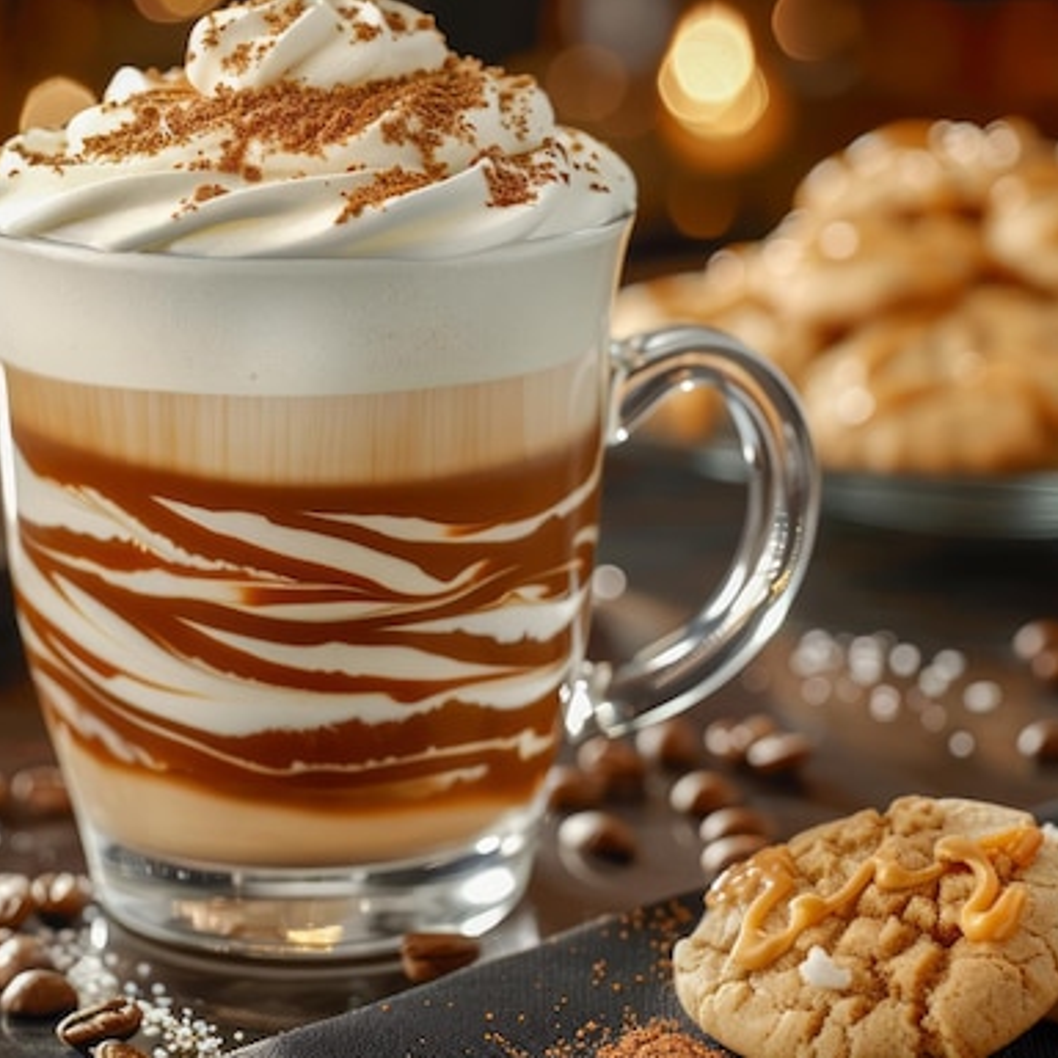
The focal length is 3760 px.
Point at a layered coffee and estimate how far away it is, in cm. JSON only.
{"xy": [304, 610], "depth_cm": 51.6}
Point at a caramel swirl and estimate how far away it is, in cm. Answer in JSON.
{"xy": [883, 874], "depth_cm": 49.5}
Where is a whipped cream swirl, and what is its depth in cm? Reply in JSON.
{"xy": [309, 144], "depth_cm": 51.4}
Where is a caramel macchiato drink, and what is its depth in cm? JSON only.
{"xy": [309, 464], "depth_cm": 51.1}
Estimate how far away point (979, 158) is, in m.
0.847
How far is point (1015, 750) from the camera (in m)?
0.634
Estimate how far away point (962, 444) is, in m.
0.767
